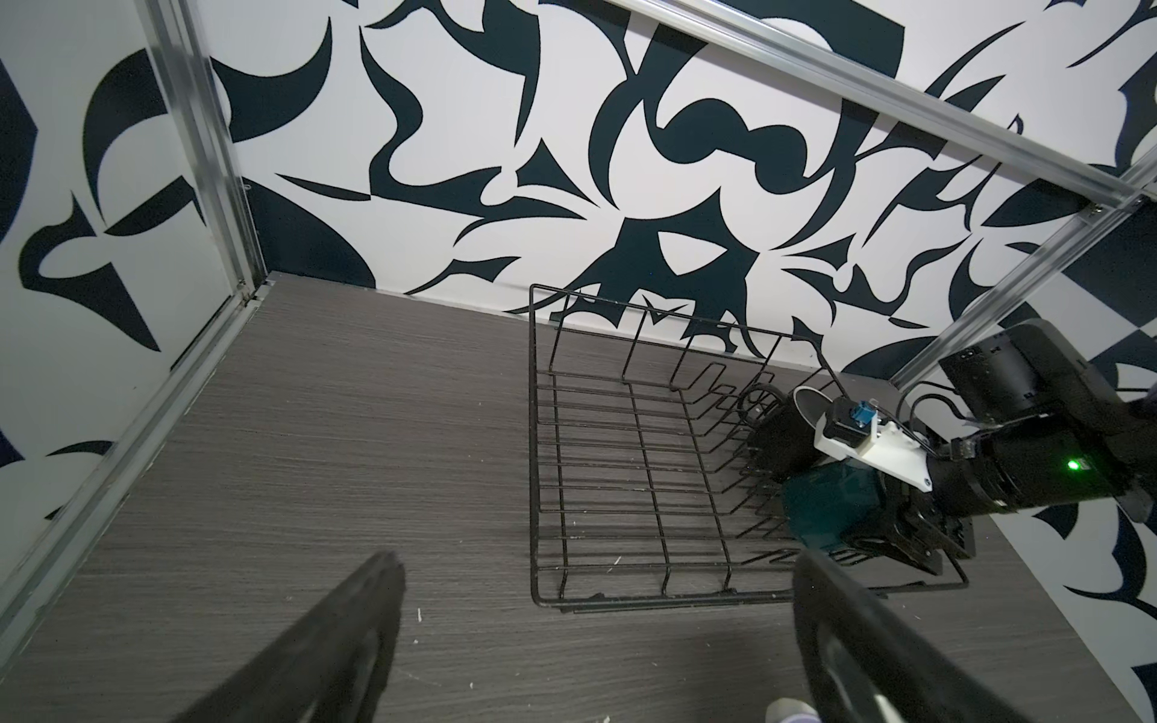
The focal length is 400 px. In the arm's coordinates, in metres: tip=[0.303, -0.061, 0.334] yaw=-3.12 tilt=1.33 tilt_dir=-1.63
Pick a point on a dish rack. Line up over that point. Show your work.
Dish rack: at (657, 513)
Where the gripper would land: below the picture
Offset right in the picture ~ 0.175 m
Offset up in the picture ~ 0.192 m
Picture right, in the arm's axes = (cos(yaw), sin(yaw)) = (cos(-3.12), sin(-3.12)) = (-1.000, -0.022)
Picture up, in the arm's axes = (-sin(yaw), cos(yaw)) = (0.022, -1.000)
Move = offset right * picture right + offset up * picture up = 0.175 * (-1.000, -0.022) + 0.192 * (0.022, -1.000) = (-0.171, -0.196) m
Goal = tip + move = (0.303, -0.061) + (-0.171, -0.196) = (0.132, -0.257) m
Distance to move = sqrt((-0.171)**2 + (-0.196)**2) = 0.260 m
Lined up already (within 0.02 m)? 0.260 >= 0.02, so no
